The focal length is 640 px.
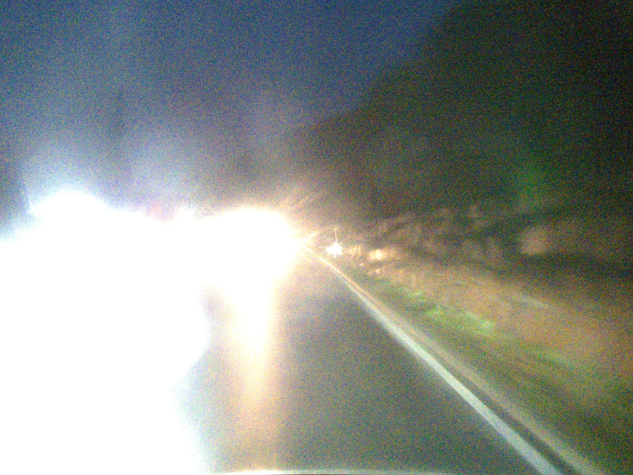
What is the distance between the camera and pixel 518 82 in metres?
20.2

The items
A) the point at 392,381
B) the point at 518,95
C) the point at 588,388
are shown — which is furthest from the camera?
the point at 518,95

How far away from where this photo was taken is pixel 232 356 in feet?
26.5

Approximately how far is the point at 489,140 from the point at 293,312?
1408 centimetres

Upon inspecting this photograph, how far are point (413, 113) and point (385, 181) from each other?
8.91 m

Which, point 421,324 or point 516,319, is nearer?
point 516,319

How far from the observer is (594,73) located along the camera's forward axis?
16.2 metres

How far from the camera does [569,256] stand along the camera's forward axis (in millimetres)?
7613

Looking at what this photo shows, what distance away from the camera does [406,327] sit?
34.9 ft

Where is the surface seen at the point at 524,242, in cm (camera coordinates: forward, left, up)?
(893, -291, -6)

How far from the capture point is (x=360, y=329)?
35.1 feet

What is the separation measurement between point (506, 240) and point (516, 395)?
12.8 ft

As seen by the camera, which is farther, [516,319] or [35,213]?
[35,213]

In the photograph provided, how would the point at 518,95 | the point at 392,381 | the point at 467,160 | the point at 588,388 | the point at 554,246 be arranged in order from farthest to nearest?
1. the point at 467,160
2. the point at 518,95
3. the point at 554,246
4. the point at 392,381
5. the point at 588,388

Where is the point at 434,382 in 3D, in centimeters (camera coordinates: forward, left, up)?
(687, -126, -148)

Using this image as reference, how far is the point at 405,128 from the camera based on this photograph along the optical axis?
57.4 meters

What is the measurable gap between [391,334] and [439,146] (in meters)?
21.5

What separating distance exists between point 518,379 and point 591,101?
42.5 feet

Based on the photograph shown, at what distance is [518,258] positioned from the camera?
8.98 meters

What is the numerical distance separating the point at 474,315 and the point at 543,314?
2.60 metres

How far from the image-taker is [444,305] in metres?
12.5

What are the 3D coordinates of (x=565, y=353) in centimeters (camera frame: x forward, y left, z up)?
(712, -277, -122)

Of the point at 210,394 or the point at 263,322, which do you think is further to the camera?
the point at 263,322
